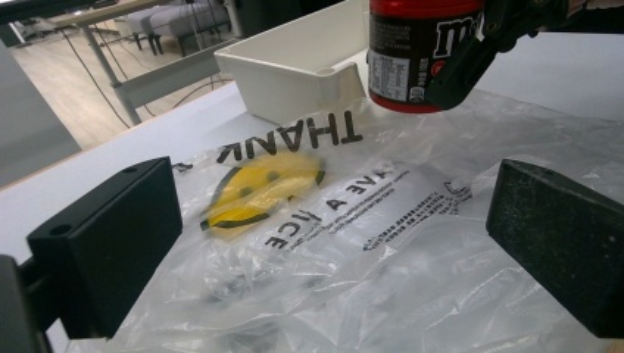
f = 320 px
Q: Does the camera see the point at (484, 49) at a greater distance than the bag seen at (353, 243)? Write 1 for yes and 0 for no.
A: 0
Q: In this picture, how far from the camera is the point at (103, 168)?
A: 14.2 in
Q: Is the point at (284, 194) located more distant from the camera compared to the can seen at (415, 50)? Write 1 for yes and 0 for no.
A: 1
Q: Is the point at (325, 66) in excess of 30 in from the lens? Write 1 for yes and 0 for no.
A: 0
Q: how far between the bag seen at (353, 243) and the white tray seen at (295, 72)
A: 6.1 in
